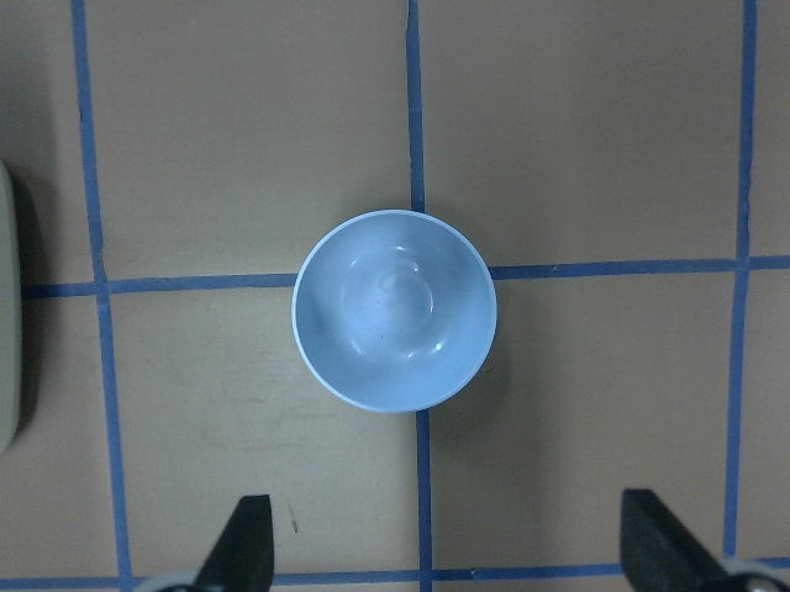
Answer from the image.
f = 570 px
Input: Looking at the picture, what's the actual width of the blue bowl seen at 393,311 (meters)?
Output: Around 0.14 m
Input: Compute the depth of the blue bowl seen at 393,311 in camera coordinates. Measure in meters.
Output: Around 0.43 m
